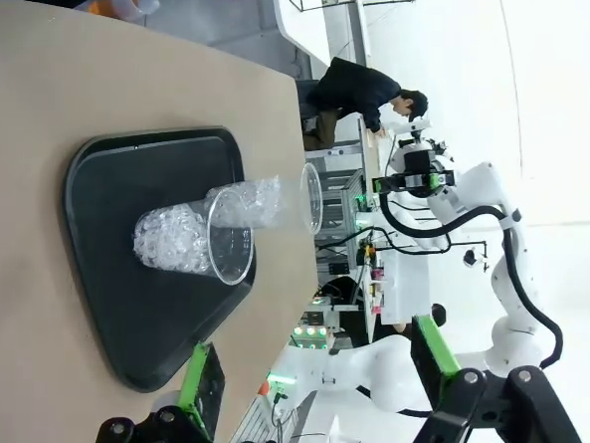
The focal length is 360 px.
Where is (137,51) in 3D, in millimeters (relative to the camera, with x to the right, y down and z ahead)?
(-179, -194, 351)

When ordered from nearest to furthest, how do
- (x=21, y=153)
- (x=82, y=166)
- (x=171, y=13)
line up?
(x=21, y=153), (x=82, y=166), (x=171, y=13)

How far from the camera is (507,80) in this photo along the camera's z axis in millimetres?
3322

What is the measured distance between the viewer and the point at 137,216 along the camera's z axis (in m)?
0.361

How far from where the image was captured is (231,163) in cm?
55.6

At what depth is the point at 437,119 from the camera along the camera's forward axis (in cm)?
377.6

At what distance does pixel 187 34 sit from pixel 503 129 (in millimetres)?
3397

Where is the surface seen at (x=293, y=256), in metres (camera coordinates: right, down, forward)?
(-0.005, 0.081, 0.839)

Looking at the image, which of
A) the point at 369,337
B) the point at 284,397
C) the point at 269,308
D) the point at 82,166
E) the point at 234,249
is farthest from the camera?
the point at 369,337

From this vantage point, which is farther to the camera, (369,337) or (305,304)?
(369,337)

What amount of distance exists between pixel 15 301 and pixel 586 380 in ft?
12.742

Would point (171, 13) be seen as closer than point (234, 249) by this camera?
No

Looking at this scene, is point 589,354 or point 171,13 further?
point 589,354

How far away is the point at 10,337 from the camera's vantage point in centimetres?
20.8

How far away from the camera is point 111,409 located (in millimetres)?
295

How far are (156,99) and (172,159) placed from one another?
0.253 ft

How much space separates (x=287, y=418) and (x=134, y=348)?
813 mm

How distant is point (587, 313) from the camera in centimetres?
335.1

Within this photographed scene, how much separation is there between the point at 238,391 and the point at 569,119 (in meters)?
4.364

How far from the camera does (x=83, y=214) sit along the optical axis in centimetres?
29.0

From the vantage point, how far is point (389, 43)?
3735 millimetres

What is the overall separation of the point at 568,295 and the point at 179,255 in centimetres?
484.8

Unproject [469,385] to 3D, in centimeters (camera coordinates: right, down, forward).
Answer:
(5.1, 4.8, 9.0)
